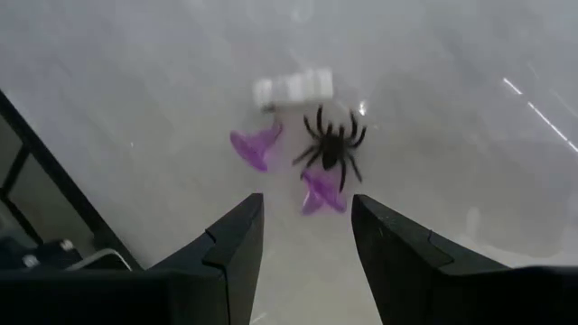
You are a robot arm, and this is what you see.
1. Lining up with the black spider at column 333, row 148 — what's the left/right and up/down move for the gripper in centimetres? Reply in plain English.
To point right at the black spider at column 333, row 148, I need to shift 0.8 cm right and 1.8 cm up.
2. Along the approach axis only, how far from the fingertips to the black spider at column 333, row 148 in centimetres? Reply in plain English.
The forward offset of the black spider at column 333, row 148 from the gripper's fingertips along the gripper's pointing direction is 2.1 cm.
